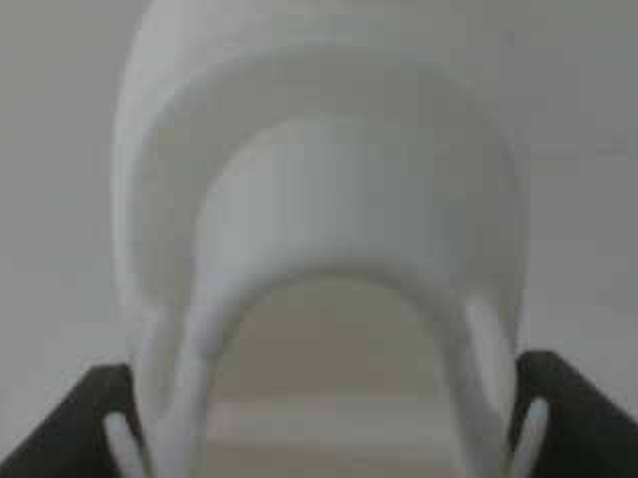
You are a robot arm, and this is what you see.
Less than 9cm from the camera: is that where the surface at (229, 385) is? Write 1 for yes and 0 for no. 0
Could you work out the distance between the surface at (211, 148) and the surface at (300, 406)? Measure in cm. About 4.5cm
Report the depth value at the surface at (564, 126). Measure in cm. About 17.2cm
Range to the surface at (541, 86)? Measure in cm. About 16.7cm
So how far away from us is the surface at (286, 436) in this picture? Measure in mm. About 127mm
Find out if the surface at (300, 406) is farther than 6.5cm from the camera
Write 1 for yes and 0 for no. 1
